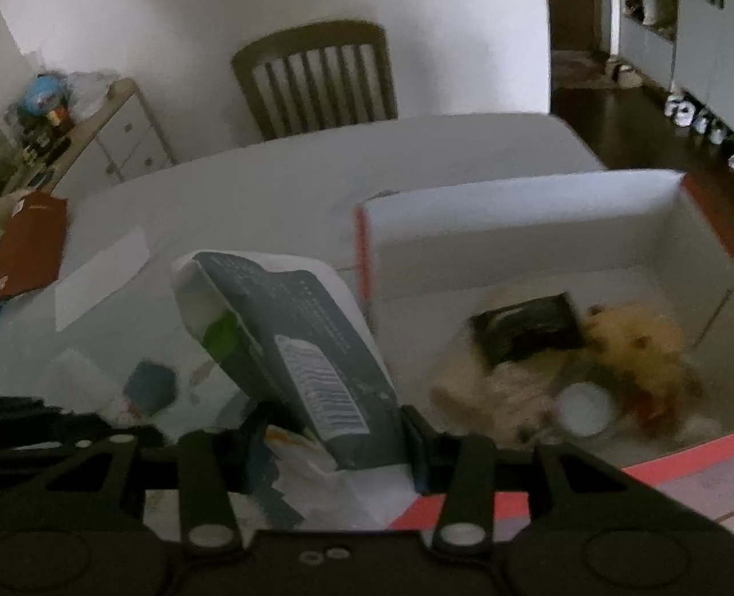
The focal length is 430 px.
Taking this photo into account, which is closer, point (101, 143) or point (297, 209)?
point (297, 209)

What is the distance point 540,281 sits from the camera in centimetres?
36.3

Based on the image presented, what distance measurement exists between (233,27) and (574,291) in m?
1.164

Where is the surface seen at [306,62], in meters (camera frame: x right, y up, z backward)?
(-0.167, 0.692, -1.105)

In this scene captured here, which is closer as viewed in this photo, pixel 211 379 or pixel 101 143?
pixel 211 379

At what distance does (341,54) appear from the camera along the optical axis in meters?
1.076

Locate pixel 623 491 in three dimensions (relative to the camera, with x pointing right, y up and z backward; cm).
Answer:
(4.9, -3.6, -6.4)

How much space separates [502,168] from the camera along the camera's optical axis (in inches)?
18.86

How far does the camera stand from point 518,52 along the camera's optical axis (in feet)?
3.584

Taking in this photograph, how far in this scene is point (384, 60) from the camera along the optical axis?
1.026m

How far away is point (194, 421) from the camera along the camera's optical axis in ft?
1.106

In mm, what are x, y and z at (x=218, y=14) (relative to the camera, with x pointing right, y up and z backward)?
(-409, 819, -971)

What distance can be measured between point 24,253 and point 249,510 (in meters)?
0.589

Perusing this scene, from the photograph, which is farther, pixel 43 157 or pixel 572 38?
pixel 572 38

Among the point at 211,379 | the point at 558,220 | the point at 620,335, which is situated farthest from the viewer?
the point at 211,379

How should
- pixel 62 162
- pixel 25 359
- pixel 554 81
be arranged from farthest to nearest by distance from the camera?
pixel 554 81 > pixel 62 162 > pixel 25 359

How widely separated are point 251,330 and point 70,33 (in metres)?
1.452

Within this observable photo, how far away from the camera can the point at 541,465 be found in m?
0.079

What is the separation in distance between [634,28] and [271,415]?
3.054m

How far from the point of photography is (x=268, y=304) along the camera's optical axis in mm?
116

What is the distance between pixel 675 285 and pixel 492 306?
18.0cm

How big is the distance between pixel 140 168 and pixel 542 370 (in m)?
1.226

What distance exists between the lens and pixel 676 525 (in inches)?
1.87
